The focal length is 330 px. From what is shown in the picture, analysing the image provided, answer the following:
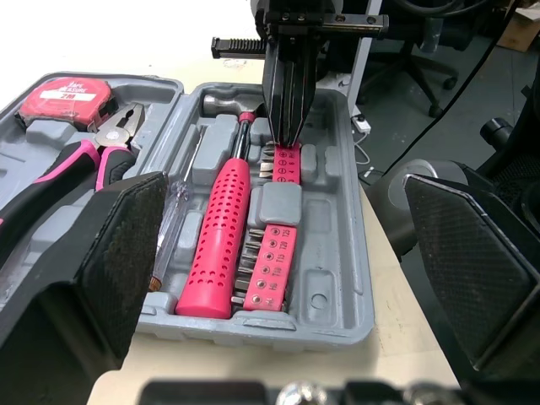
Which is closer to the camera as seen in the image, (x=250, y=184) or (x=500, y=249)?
(x=500, y=249)

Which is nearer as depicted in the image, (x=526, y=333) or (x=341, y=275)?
(x=526, y=333)

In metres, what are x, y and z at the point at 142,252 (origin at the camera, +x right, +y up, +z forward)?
(-0.031, -0.012, 0.079)

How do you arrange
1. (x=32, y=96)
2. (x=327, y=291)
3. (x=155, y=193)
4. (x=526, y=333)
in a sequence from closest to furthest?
(x=526, y=333), (x=155, y=193), (x=327, y=291), (x=32, y=96)

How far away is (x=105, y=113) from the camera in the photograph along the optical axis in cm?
23.6

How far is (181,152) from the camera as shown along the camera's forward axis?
0.204 metres

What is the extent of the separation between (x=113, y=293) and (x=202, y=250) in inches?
3.84

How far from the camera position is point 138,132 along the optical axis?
0.710 ft

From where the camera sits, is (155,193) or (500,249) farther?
(155,193)

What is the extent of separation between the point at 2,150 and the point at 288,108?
18.9 centimetres

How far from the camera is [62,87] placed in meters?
0.240

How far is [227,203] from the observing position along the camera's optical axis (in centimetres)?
17.7

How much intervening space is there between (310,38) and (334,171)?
0.080m

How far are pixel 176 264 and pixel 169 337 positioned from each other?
0.037m

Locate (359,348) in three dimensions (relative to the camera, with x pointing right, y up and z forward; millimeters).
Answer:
(42, -70, 157)

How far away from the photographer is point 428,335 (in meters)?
0.163

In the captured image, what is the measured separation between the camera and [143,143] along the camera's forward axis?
0.208m

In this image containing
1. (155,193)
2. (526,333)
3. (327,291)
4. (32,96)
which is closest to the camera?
(526,333)

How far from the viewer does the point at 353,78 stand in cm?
134.7

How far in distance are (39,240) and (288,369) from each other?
138mm

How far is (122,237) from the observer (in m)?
0.068

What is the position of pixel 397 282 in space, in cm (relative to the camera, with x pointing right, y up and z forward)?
(7.1, -4.5, 18.4)

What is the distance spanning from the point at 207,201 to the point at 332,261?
0.080 metres
